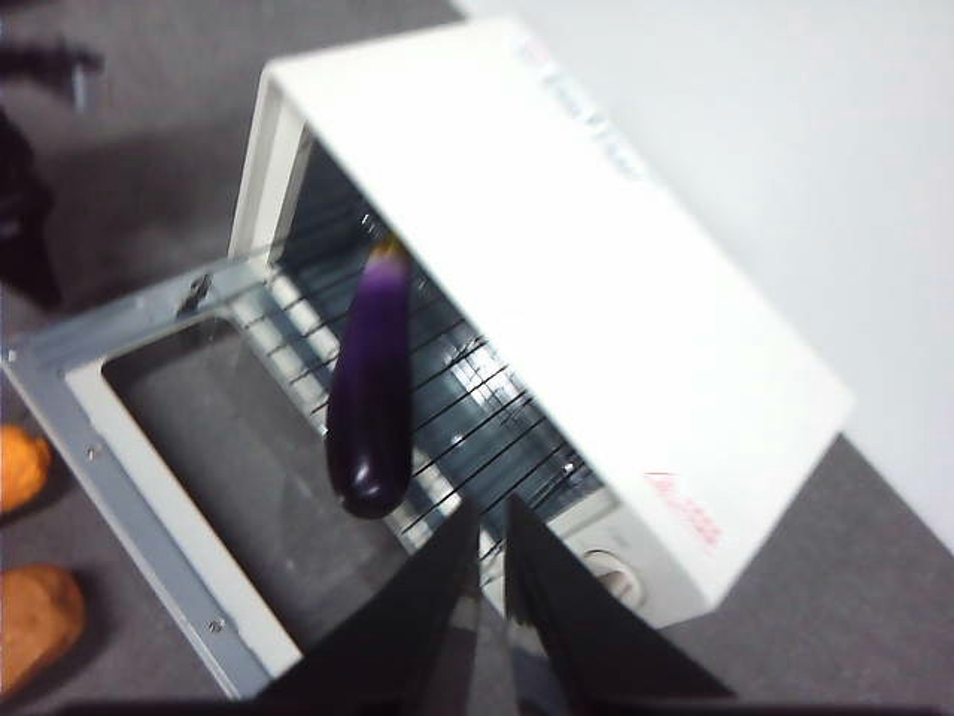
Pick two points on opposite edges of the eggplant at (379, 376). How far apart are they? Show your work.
Actual size ≈ 4.5 cm
Endpoints: (333, 376), (410, 376)
Size in the image = 410 - 333 = 77 px
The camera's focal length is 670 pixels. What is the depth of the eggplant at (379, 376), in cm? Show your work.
Distance from the camera = focal length * actual size / size in the image = 670 * 4.5 / 77 = 39.2 cm
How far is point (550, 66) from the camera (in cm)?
47.4
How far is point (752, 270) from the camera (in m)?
0.713
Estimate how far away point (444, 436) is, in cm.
46.2
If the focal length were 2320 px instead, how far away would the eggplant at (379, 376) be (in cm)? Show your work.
Distance from the camera = focal length * actual size / size in the image = 2320 * 4.5 / 77 = 135.6 cm
